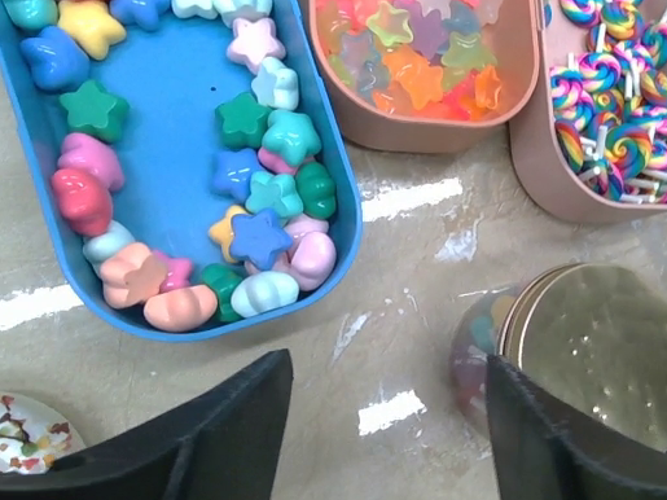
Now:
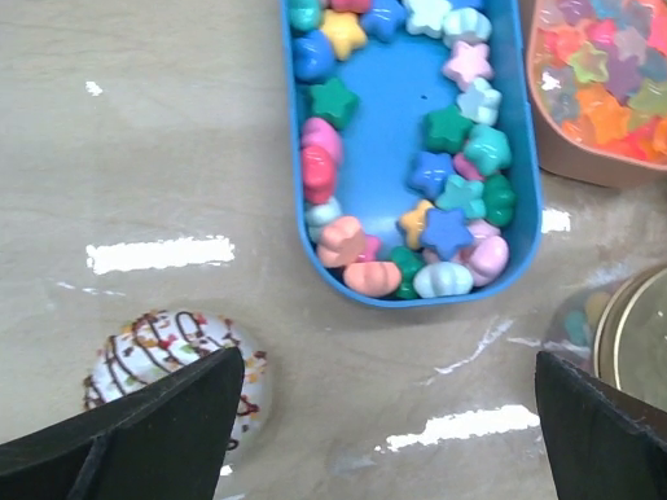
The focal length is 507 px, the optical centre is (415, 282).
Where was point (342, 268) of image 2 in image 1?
[141, 304]
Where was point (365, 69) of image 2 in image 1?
[132, 66]
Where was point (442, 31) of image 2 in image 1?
[214, 10]
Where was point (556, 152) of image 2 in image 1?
[370, 126]
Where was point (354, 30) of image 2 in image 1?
[104, 21]
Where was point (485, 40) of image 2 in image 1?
[267, 14]
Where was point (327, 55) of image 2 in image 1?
[73, 55]
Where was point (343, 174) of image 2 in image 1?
[129, 192]
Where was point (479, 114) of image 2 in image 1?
[276, 98]
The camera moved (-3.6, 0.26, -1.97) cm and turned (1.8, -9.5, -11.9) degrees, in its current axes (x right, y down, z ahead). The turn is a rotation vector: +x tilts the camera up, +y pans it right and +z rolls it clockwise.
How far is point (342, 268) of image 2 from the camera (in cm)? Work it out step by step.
Same point in image 1: (141, 304)
Lens distortion: small
Corrected for the turn = (141, 304) rotated by (-1.8, 9.5, 11.9) degrees = (241, 273)
Parallax in x = 241 - 342 = -101 px
Pixels from centre = 241 - 415 = -174 px
Depth = (focal length × move right - pixels from centre × move ahead) / parallax = (507 × (-3.6) - (-174) × (-1.97)) / (-101) = (-1825.2 - 342.78) / (-101) = -2167.98 / (-101) = 21.5 cm
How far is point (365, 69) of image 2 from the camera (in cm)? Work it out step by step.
Same point in image 1: (132, 66)
Lens distortion: small
Corrected for the turn = (132, 66) rotated by (-1.8, 9.5, 11.9) degrees = (280, 57)
Parallax in x = 280 - 365 = -85 px
Pixels from centre = 280 - 415 = -135 px
Depth = (focal length × move right - pixels from centre × move ahead) / parallax = (507 × (-3.6) - (-135) × (-1.97)) / (-85) = (-1825.2 - 265.95) / (-85) = -2091.15 / (-85) = 24.6 cm
